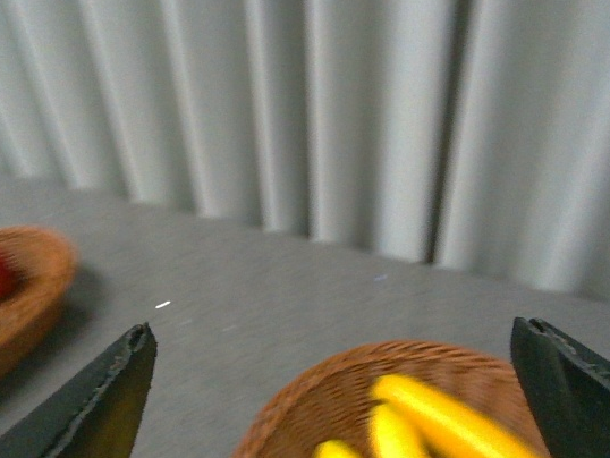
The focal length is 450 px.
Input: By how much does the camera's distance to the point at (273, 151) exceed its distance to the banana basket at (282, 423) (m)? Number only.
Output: 0.277
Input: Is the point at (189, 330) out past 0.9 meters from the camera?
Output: no
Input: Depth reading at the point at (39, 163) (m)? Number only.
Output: 0.790
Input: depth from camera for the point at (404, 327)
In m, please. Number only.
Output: 0.489
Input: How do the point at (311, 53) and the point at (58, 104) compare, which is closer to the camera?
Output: point at (311, 53)
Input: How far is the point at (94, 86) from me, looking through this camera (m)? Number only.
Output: 0.672
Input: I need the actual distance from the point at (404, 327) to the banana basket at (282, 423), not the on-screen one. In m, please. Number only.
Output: 0.204
